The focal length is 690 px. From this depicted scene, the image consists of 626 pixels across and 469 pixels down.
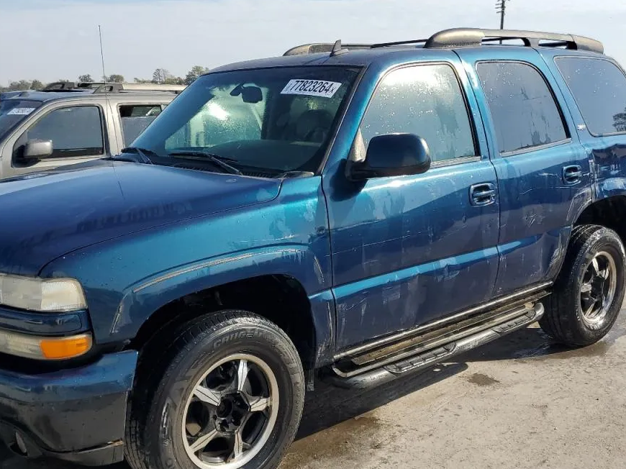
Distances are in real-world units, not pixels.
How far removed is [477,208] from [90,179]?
2.03 meters

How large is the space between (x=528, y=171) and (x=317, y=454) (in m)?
2.04

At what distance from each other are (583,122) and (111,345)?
3.52 metres

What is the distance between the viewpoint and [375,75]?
11.6 feet

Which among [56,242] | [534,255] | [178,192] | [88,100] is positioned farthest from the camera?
[88,100]

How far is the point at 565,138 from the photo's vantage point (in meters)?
4.51

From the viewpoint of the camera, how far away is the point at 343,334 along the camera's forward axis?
3.26m

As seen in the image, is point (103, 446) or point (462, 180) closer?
point (103, 446)

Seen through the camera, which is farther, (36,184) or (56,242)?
(36,184)

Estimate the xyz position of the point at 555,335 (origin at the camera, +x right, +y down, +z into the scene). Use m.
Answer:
(1.68, 0.70, 4.89)

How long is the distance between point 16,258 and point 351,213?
4.85 ft

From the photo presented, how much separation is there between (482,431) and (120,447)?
197cm

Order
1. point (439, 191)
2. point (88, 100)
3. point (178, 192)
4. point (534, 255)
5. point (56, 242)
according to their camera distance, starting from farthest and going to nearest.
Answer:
1. point (88, 100)
2. point (534, 255)
3. point (439, 191)
4. point (178, 192)
5. point (56, 242)

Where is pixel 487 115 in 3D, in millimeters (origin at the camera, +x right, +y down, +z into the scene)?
(993, -680, 4030)

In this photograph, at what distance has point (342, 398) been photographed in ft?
13.5

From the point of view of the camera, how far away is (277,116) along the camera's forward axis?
3.60 meters

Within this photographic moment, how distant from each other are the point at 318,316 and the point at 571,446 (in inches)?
59.4

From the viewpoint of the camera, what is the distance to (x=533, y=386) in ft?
14.1

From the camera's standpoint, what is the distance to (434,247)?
3585 millimetres

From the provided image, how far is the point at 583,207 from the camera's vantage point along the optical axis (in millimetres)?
4611

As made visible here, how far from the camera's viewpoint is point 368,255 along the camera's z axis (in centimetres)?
327

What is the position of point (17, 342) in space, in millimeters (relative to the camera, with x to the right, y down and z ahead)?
(-1091, 400, 2471)
